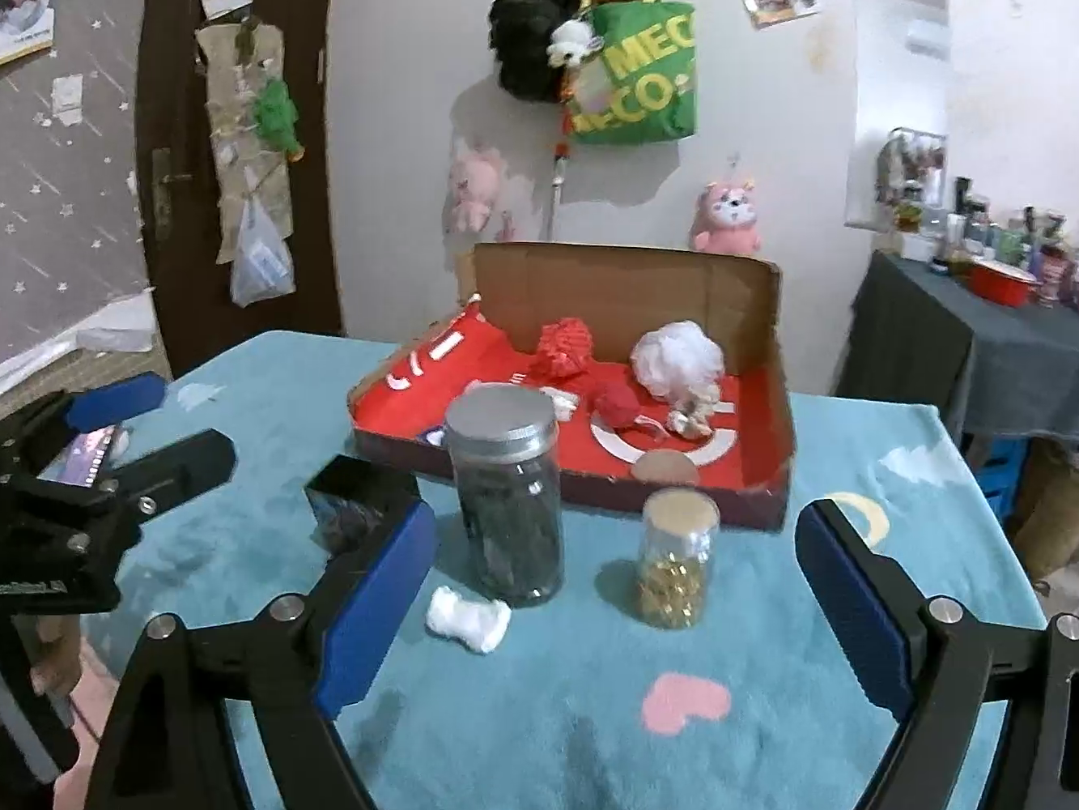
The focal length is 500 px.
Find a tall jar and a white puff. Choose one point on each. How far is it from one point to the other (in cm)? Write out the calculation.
Tall jar: at (503, 495), depth ≈ 23.7 cm
White puff: at (677, 355), depth ≈ 48.6 cm
Difference across the image ≈ 13.8 cm
Depth difference = 48.6 - 23.7 = 24.9 cm
Distance = √(difference across the image² + depth difference²) = √(13.8² + 24.9²) = 28.5 cm
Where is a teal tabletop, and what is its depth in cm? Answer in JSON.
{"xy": [698, 782], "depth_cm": 17.2}
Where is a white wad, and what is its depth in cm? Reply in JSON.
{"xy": [467, 618], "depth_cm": 24.6}
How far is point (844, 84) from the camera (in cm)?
108.8
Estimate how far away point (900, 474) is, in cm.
39.4
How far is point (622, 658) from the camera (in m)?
0.24
